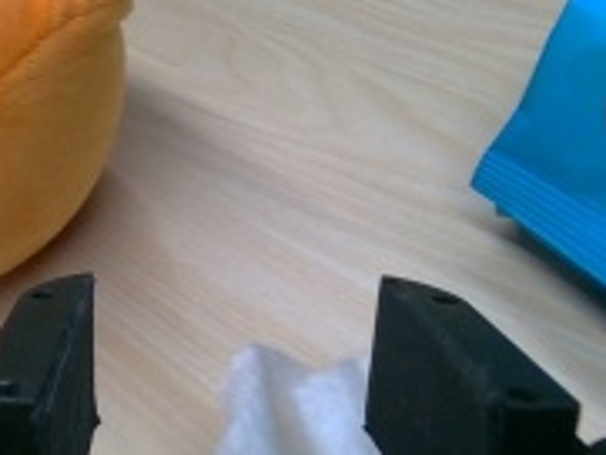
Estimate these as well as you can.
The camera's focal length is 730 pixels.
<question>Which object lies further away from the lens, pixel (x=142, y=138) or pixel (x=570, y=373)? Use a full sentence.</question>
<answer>Given pixel (x=142, y=138) and pixel (x=570, y=373), the farther one from the lens is pixel (x=142, y=138).</answer>
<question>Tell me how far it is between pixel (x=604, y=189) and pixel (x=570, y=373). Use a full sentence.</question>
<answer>The real-world distance between pixel (x=604, y=189) and pixel (x=570, y=373) is approximately 4.3cm.</answer>
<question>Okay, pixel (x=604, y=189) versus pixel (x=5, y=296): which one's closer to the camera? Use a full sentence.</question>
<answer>Of pixel (x=5, y=296) and pixel (x=604, y=189), the one nearer the lens is pixel (x=604, y=189).</answer>
